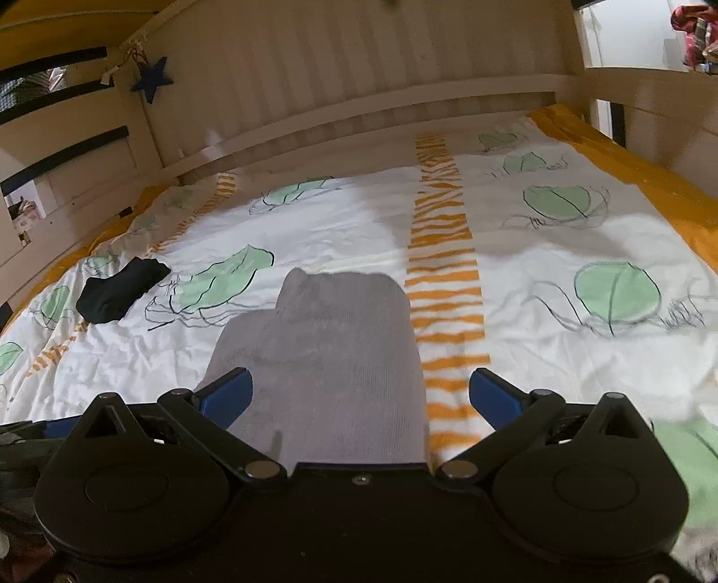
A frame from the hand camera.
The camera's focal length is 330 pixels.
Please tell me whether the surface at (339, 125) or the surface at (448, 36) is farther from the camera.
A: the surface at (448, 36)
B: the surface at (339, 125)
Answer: B
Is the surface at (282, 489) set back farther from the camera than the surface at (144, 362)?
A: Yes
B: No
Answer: B
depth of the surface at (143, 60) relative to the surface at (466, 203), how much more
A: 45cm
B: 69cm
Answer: A
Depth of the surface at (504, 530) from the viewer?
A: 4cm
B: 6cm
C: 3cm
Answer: A
